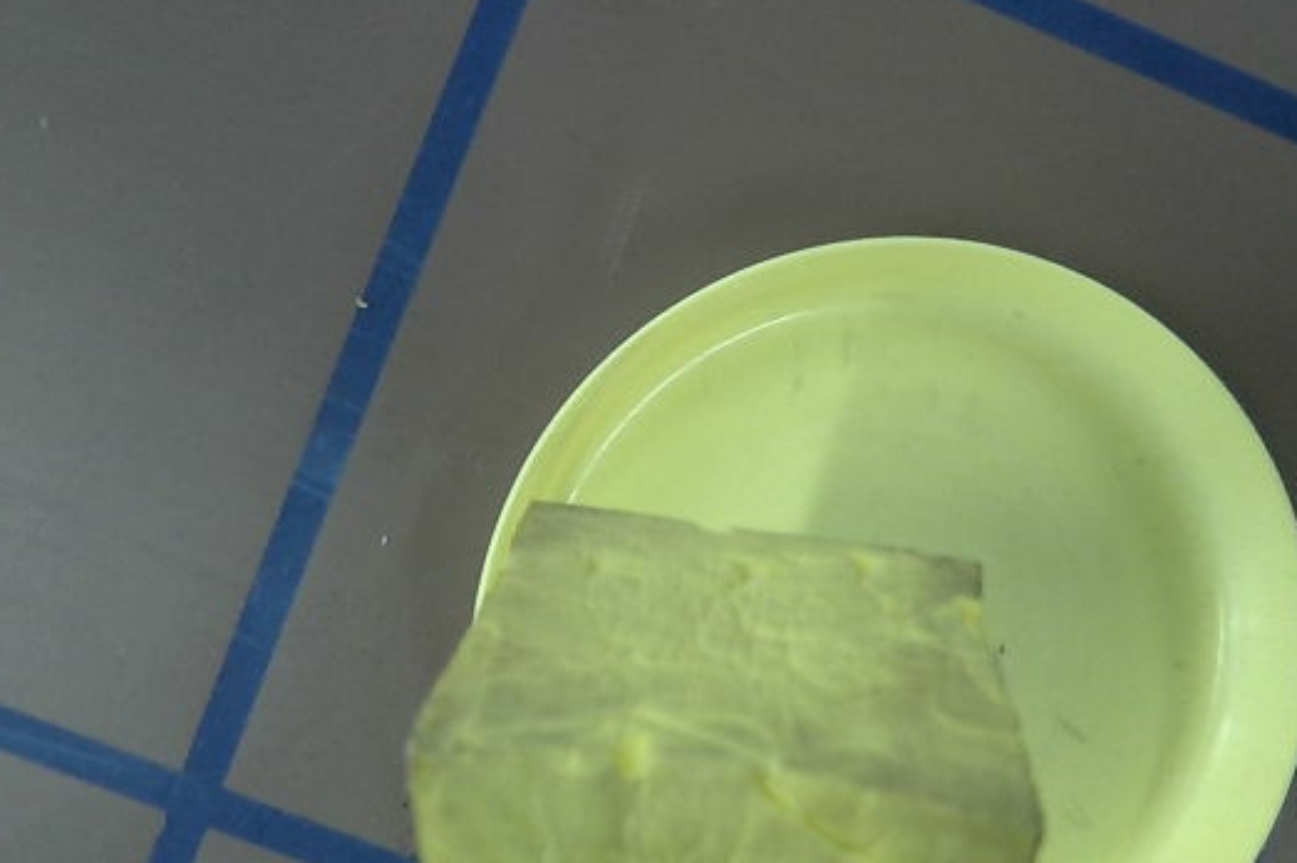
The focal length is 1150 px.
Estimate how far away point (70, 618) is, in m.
0.26
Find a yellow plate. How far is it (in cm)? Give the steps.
Location: (906, 393)
Edge pixels: (651, 325), (1282, 795)
Size in the image = sqrt((1282 - 651)^2 + (795 - 325)^2) = 787 px
True size: about 17.7 cm
Distance = focal length * true size / size in the image = 1150 * 17.7 / 787 = 25.9 cm
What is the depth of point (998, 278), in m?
0.25
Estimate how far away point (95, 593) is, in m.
0.26
